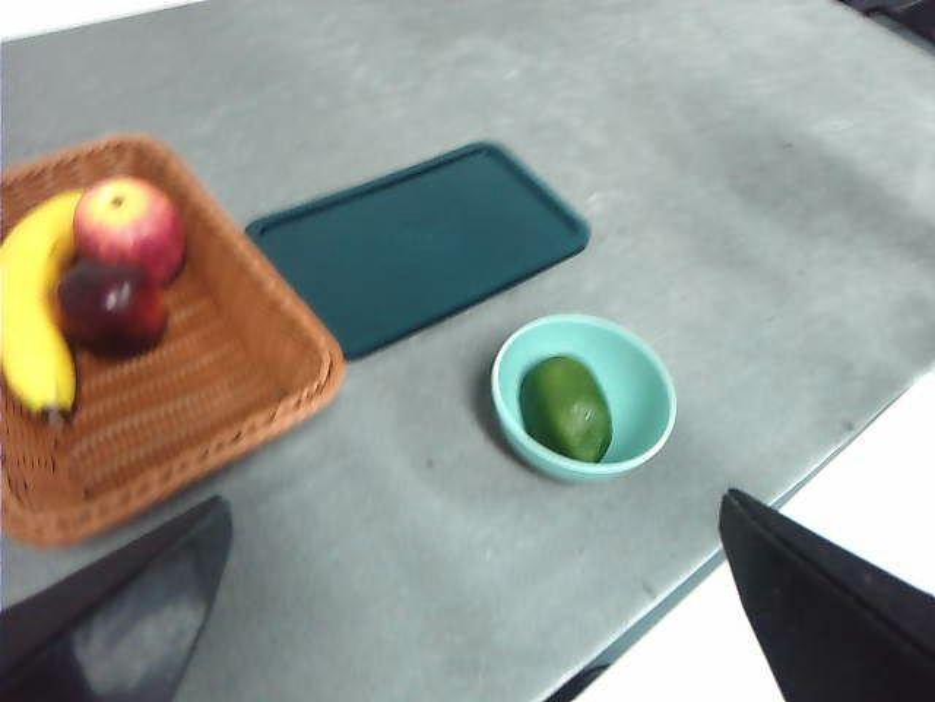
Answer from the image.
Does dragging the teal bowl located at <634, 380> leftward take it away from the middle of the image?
no
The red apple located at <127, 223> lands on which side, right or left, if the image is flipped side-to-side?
right
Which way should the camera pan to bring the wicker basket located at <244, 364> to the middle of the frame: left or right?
left
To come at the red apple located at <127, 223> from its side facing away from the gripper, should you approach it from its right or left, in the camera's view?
left
